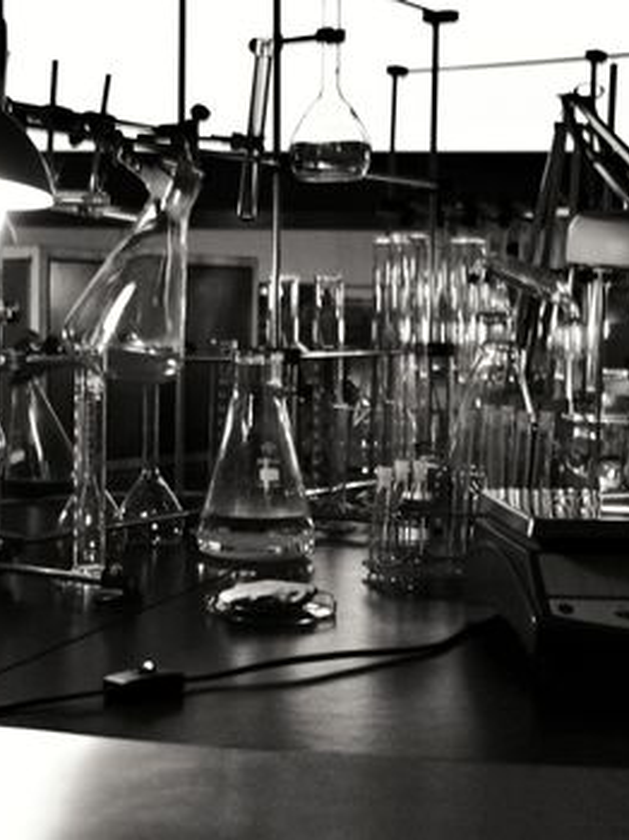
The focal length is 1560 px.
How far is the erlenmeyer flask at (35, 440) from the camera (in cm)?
222.7
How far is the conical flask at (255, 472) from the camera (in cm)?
170.9
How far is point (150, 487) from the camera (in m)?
1.99
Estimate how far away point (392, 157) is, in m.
2.44
